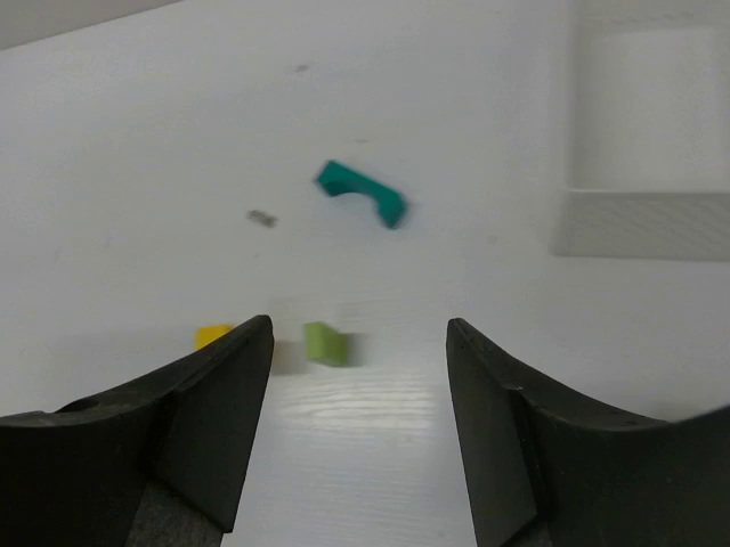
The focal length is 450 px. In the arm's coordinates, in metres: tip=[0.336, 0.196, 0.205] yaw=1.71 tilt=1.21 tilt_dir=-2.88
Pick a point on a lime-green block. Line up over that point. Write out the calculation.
Lime-green block: pixel (325, 342)
Spot straight below the gripper: (448, 375)
Gap right in the image ≈ -0.081 m
Gap up in the image ≈ 0.022 m
Image right, in the arm's axes = (cos(yaw), sin(yaw)) = (cos(1.71), sin(1.71)) = (-0.139, 0.990)
Image up, in the arm's axes = (-sin(yaw), cos(yaw)) = (-0.990, -0.139)
Move = gap right · image right + gap up · image up = -0.081 · (-0.139, 0.990) + 0.022 · (-0.990, -0.139) = (-0.011, -0.083) m
Target = tip + move = (0.336, 0.196) + (-0.011, -0.083) = (0.325, 0.113) m
Distance to move = √((-0.011)² + (-0.083)²) = 0.084 m
Lined up to begin with (within 0.02 m)? 0.084 ≥ 0.02, so no
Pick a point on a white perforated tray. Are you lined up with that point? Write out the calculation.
White perforated tray: pixel (645, 194)
Spot straight below the gripper: (448, 375)
Gap right in the image ≈ 0.122 m
Gap up in the image ≈ 0.082 m
Image right, in the arm's axes = (cos(yaw), sin(yaw)) = (cos(1.71), sin(1.71)) = (-0.139, 0.990)
Image up, in the arm's axes = (-sin(yaw), cos(yaw)) = (-0.990, -0.139)
Move = gap right · image right + gap up · image up = 0.122 · (-0.139, 0.990) + 0.082 · (-0.990, -0.139) = (-0.098, 0.109) m
Target = tip + move = (0.336, 0.196) + (-0.098, 0.109) = (0.238, 0.305) m
Distance to move = √((-0.098)² + 0.109²) = 0.147 m
Lined up (within 0.02 m)? 0.147 ≥ 0.02, so no
